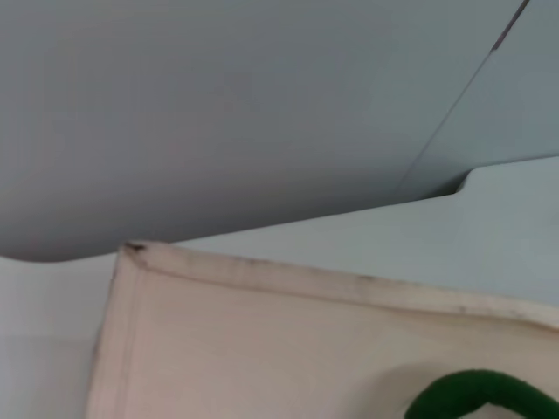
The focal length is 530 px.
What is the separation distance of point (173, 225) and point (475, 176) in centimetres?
27.5

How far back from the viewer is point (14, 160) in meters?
0.308

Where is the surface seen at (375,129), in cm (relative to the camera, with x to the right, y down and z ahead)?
(7.5, -6.1, 39.7)

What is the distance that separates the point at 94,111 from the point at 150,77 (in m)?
0.038

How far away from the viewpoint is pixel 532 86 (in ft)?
1.380

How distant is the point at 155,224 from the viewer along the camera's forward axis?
1.317ft

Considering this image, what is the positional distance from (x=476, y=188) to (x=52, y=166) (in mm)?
351

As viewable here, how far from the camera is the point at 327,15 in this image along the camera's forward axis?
297 mm

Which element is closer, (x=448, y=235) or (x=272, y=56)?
(x=272, y=56)

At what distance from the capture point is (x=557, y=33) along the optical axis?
1.262 ft

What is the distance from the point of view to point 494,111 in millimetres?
427

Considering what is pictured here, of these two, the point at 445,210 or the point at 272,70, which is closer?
the point at 272,70

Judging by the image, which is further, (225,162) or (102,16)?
(225,162)

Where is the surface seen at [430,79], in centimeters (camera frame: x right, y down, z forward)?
(10.8, -9.2, 37.1)

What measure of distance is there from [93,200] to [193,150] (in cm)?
7.6

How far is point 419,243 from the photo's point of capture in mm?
429

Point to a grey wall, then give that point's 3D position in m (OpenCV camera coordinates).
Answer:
(218, 113), at (-0.034, -0.061, 0.331)

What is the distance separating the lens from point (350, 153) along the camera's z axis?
0.410 meters
